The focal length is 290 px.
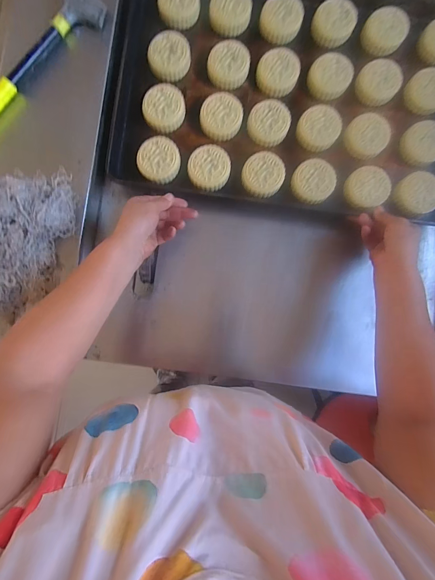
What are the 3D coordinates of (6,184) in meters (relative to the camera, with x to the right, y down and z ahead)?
(-0.304, -0.152, 0.425)

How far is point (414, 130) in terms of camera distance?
19.49 inches

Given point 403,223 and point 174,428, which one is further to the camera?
point 403,223

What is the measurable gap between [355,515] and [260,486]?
0.226ft

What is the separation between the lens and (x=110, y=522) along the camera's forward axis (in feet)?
0.594

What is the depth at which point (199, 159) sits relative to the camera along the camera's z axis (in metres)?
0.492

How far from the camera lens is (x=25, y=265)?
444mm

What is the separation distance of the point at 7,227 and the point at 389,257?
55.7 cm

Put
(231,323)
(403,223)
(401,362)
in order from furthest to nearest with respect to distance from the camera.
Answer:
(231,323) > (403,223) > (401,362)

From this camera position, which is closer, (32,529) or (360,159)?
(32,529)

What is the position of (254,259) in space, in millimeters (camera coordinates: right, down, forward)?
(68, -56, 549)

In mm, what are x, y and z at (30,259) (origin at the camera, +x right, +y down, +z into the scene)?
(-283, -46, 445)

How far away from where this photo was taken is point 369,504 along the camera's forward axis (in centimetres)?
22.9

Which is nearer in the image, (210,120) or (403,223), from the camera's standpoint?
(403,223)

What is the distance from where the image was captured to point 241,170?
50.2 cm

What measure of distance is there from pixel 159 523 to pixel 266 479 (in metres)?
0.093

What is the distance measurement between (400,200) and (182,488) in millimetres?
536

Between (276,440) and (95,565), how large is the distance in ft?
0.543

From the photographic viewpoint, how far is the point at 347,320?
52.1cm

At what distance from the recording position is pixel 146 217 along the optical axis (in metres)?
0.406

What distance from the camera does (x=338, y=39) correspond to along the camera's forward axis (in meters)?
0.520

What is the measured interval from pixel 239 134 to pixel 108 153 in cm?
22.9

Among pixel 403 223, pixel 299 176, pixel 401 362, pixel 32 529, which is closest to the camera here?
pixel 32 529
